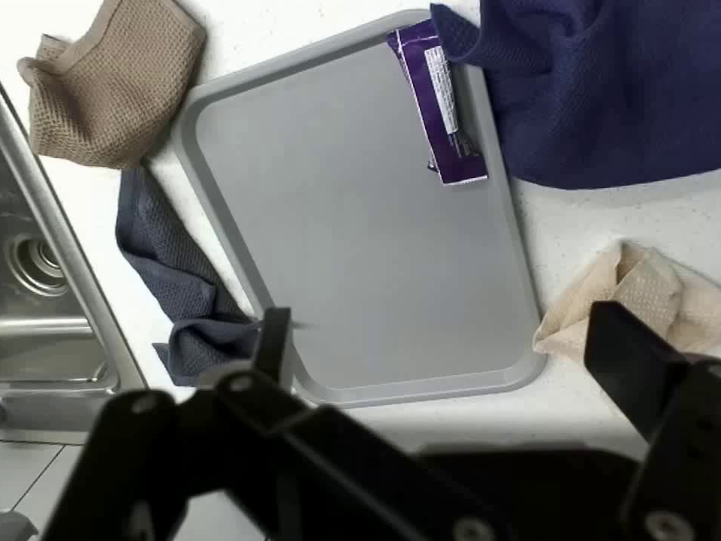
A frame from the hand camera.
<question>Give me the depth of the brown cloth at <121, 82>. Report lengths in metres.</question>
<answer>0.501</answer>
<question>Give me the depth of the grey tray at <333, 225>. Report lengths in metres.</question>
<answer>0.572</answer>
<question>Give me the depth of the navy towel at <641, 97>. Report lengths in metres.</question>
<answer>0.442</answer>
<question>Give me the depth of the purple packet at <440, 104>. Report lengths in metres.</question>
<answer>0.459</answer>
<question>Give me the depth of the crumpled beige cloth at <663, 294>. Report lengths in metres.</question>
<answer>0.509</answer>
